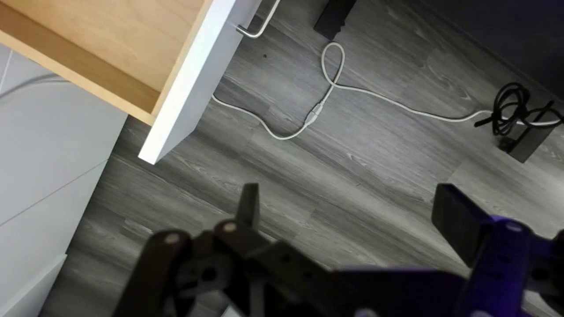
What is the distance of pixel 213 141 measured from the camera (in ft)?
3.91

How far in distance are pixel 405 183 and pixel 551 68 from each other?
36.38 inches

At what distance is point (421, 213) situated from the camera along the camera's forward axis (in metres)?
1.27

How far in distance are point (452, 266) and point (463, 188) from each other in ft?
1.19

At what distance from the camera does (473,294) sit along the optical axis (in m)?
0.07

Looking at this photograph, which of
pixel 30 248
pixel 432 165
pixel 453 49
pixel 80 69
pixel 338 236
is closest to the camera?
pixel 80 69

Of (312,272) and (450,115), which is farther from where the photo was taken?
(450,115)

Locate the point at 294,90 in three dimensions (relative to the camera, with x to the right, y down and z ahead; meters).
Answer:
(0.038, -0.238, 1.112)

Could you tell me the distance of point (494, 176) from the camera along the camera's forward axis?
121.1cm

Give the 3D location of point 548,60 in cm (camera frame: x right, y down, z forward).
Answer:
(27.4, -10.3, 33.6)

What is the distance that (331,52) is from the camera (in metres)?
1.07

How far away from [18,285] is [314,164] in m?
1.04

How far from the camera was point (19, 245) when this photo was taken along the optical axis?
0.86m

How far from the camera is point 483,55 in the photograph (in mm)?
1055

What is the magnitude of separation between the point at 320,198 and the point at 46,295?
126.1cm

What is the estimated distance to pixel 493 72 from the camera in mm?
1074

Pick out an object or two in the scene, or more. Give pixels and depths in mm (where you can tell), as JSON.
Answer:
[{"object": "pale cable", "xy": [313, 114]}, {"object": "silver bar handle", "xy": [254, 35]}, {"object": "kitchen drawer", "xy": [132, 39], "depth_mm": 412}]

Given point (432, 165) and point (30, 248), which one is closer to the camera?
point (30, 248)
